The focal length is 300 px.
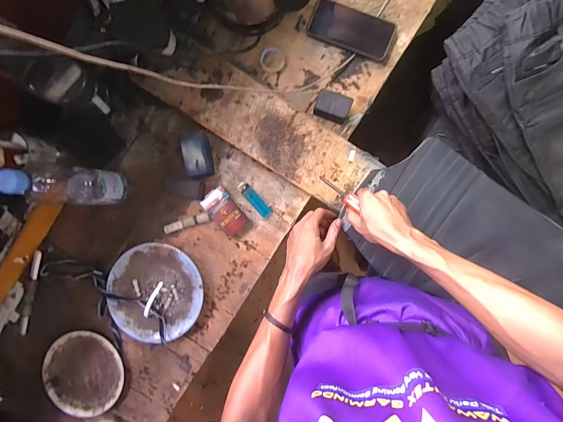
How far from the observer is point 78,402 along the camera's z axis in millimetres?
638

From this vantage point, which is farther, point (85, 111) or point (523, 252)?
point (85, 111)

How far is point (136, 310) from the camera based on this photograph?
613 mm

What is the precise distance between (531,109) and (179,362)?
2.751 feet

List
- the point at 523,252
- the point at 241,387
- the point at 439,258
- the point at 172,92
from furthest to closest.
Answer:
the point at 172,92 → the point at 523,252 → the point at 241,387 → the point at 439,258

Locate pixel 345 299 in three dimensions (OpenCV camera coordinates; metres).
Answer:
(0.099, 0.137, 0.463)

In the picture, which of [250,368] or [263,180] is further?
[263,180]

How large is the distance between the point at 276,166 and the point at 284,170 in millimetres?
18

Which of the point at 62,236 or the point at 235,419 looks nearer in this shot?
the point at 235,419

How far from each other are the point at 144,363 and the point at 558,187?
928 millimetres

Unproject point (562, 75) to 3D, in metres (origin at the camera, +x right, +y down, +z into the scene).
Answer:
(0.490, -0.236, 0.517)

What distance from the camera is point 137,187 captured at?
2.083 ft

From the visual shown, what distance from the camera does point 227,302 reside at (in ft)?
2.038

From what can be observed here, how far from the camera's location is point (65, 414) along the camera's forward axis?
25.23 inches

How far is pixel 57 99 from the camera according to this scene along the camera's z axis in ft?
1.760

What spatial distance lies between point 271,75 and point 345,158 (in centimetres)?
22.2

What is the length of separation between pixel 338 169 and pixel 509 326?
360 millimetres

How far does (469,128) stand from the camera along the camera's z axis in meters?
0.642

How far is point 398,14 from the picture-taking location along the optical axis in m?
0.589

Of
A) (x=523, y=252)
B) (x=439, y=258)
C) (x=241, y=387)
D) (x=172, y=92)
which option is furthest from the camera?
(x=172, y=92)

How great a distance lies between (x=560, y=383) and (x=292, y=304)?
0.327 meters

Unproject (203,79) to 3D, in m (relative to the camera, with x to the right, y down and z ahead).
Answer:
(-0.153, -0.257, 0.603)

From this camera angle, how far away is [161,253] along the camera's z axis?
61.6 cm
